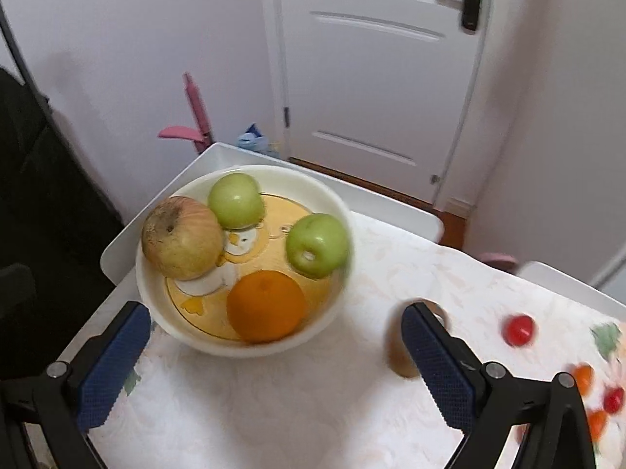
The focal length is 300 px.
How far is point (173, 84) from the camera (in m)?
0.78
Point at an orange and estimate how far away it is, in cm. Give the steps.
Pixel: (266, 305)
Edge pixels: (228, 321), (303, 292)
Span in pixels = sqrt((303 - 228)^2 + (321 - 292)^2) = 80 px
Actual span ≈ 5.7 cm
Depth = focal length * actual span / span in pixels = 300 * 5.7 / 80 = 21.4 cm
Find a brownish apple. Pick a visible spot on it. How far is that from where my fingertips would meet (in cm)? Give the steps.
Where the fingertips would meet: pixel (276, 303), depth ≈ 12.9 cm
Brownish apple: pixel (181, 237), depth ≈ 22.1 cm
Ahead = object depth - fingertip depth = 22.1 - 12.9 = 9.2 cm
Right of the fingertips ≈ -7.1 cm
Down from the fingertips ≈ -2.4 cm
Distance = sqrt(ahead^2 + right^2 + down^2) = sqrt(9.2^2 + (-7.1)^2 + (-2.4)^2) = 11.9 cm
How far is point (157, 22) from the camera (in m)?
0.62
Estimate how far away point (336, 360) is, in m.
0.21
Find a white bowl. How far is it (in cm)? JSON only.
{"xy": [336, 200], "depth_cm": 27.5}
